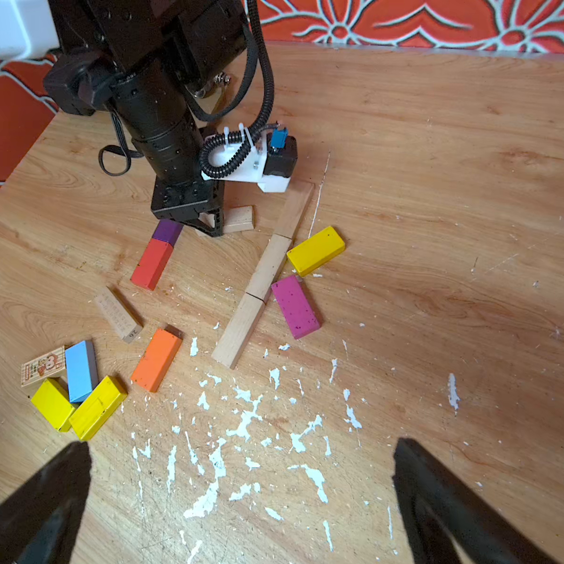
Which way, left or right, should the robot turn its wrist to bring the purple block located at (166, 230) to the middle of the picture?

left

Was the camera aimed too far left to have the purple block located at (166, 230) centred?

no

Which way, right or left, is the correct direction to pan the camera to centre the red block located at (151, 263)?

left

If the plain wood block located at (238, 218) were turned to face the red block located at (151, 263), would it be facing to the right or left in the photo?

left

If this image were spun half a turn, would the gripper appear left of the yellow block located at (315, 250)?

no

